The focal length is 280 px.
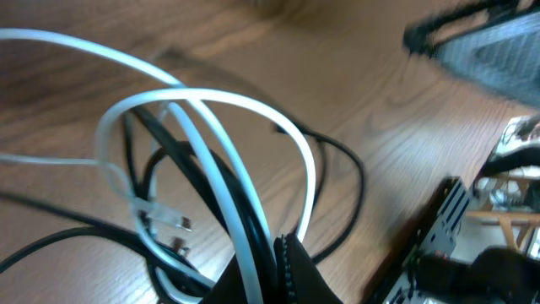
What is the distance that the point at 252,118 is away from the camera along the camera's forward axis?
0.337m

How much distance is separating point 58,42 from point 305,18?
0.296 m

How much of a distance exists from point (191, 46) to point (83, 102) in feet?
0.411

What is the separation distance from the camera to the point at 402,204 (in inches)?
17.93

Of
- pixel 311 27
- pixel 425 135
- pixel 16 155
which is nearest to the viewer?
pixel 16 155

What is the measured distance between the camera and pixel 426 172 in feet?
1.624

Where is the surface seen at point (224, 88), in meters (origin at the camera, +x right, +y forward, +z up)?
(-0.056, 0.323, 0.076)

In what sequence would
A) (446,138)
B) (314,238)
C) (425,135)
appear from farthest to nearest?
(446,138) > (425,135) > (314,238)

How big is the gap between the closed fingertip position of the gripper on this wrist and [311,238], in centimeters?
28.5

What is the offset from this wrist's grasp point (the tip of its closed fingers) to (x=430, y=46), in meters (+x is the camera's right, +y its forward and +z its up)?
(0.116, 0.102, 0.110)

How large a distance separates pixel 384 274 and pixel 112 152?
409mm

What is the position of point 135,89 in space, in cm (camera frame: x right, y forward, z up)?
(-13.9, 27.7, 6.4)

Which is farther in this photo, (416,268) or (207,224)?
(416,268)

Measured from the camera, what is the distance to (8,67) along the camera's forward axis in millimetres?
231

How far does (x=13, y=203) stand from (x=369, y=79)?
0.460 metres

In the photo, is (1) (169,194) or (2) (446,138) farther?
(2) (446,138)

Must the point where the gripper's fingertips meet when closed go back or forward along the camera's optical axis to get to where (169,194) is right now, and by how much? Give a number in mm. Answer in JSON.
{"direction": "forward", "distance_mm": 188}

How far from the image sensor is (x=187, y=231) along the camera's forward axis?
11.38 inches

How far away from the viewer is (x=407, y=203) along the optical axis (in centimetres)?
46.2

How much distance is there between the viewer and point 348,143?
1.344ft

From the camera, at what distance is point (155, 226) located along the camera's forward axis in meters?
0.275

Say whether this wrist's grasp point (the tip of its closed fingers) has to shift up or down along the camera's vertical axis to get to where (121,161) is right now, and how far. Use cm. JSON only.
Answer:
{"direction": "up", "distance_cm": 2.5}

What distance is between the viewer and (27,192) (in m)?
0.230

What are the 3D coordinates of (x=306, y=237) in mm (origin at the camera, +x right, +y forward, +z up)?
(45, 360, -112)

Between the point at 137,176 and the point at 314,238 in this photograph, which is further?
the point at 314,238

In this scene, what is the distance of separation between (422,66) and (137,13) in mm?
488

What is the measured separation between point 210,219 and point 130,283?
95 mm
